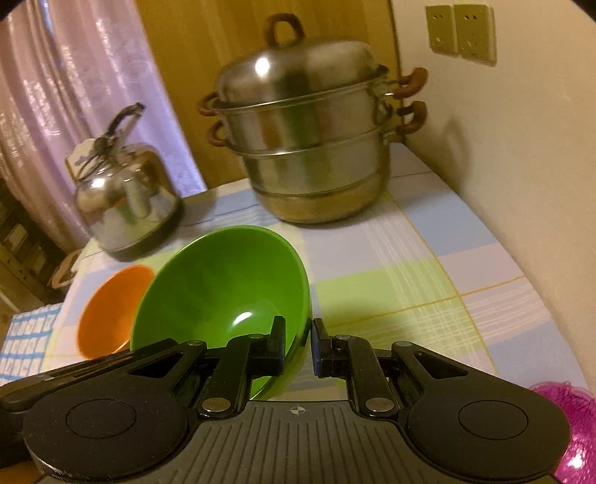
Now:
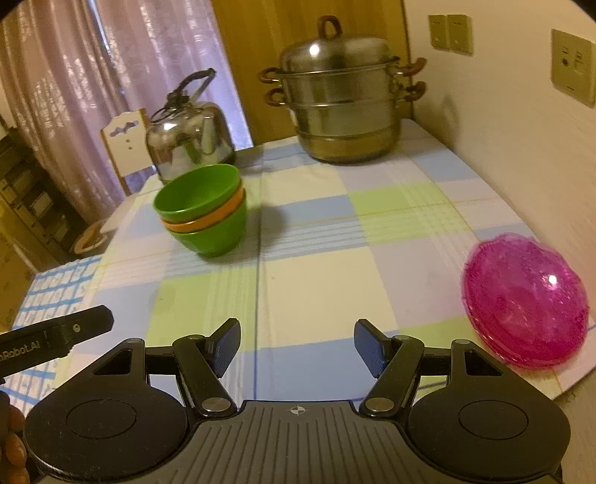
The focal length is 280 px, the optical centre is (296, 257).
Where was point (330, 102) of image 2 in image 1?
[288, 148]
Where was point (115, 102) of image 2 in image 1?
[77, 129]
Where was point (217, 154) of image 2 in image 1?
[157, 211]
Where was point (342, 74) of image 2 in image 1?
[302, 104]
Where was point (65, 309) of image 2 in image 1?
[39, 364]
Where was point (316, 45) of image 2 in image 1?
[264, 60]
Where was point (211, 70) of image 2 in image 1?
[138, 105]
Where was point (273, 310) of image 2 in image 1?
hidden
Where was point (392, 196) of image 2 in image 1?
[377, 288]
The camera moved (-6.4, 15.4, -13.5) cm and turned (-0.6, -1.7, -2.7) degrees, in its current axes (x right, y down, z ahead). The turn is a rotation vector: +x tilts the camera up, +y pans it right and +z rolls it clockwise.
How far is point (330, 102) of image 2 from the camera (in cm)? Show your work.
In image 1: (288, 148)
Lens distortion: too large to triangulate
Estimated depth ≈ 49.5 cm
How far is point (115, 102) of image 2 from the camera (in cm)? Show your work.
In image 1: (77, 129)
Lens distortion: too large to triangulate
Estimated depth ≈ 127.2 cm
